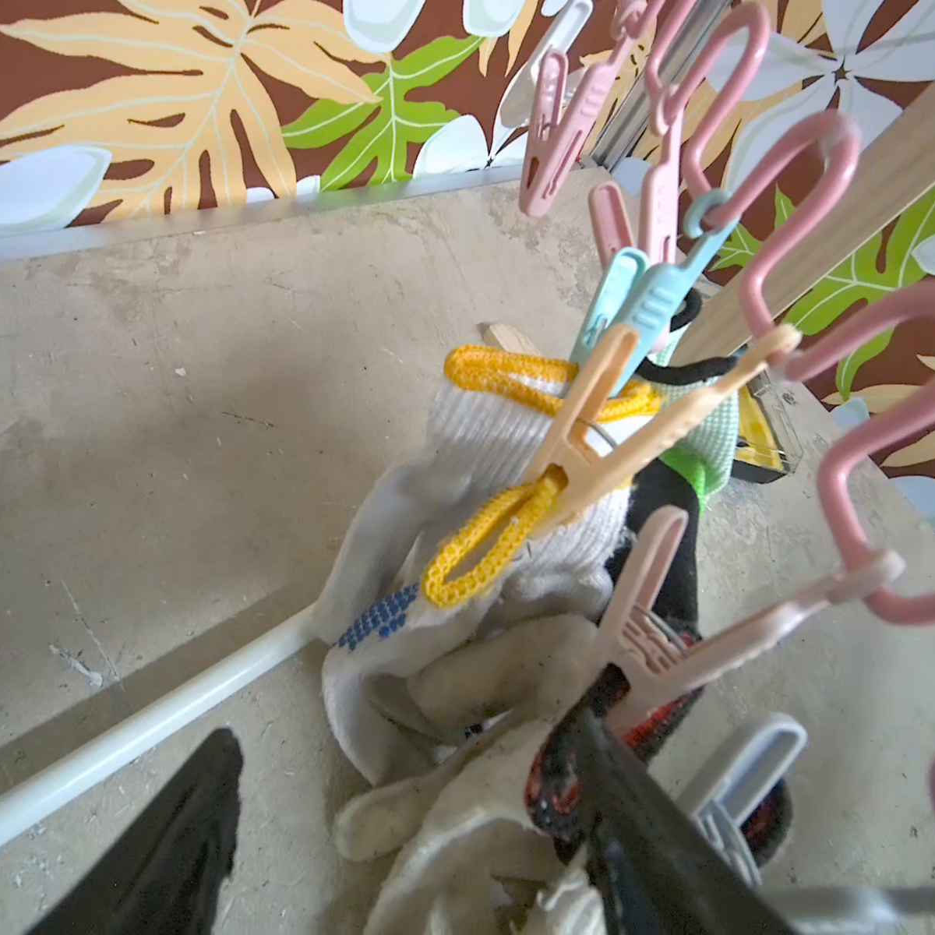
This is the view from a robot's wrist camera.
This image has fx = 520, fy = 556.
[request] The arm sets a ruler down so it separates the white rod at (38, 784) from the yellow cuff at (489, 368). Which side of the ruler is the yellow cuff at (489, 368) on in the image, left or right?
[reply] right
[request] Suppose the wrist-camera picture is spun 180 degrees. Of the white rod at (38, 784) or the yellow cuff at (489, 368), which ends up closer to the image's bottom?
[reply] the yellow cuff
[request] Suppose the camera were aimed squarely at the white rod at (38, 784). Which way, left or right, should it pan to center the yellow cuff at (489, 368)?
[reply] right
